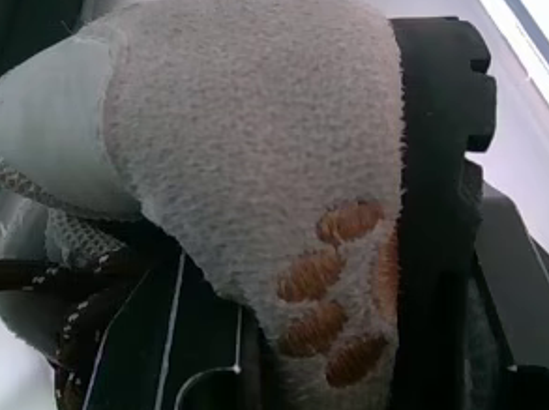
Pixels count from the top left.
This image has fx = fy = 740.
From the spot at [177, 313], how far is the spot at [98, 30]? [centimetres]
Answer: About 3.2 cm apart.
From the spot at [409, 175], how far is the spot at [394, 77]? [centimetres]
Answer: About 1.0 cm apart.
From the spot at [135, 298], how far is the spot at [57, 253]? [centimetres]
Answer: About 3.1 cm apart.
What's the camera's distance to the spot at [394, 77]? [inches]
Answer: Its depth is about 2.6 in.
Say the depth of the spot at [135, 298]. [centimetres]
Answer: Depth: 7.0 cm.
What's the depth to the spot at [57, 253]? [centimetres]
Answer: Estimated at 9.7 cm.
